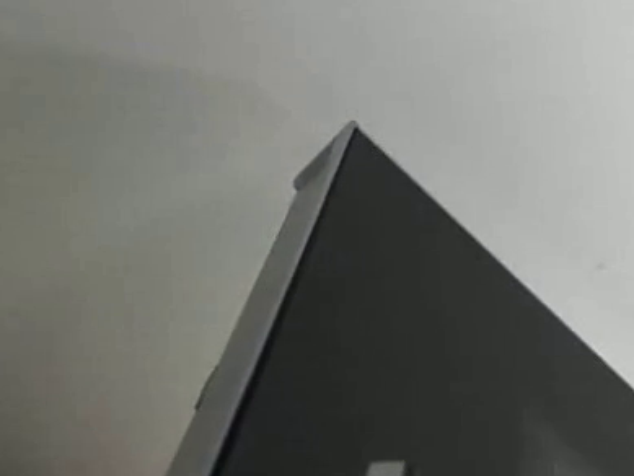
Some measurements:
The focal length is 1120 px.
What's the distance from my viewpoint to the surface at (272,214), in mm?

approx. 326 millimetres

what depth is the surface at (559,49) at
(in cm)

approx. 29.0 centimetres

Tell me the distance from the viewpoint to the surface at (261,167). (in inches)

approx. 12.6 inches

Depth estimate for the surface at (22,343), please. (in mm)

approx. 361 millimetres

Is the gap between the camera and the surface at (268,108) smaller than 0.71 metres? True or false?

true

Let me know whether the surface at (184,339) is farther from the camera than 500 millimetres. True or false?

false

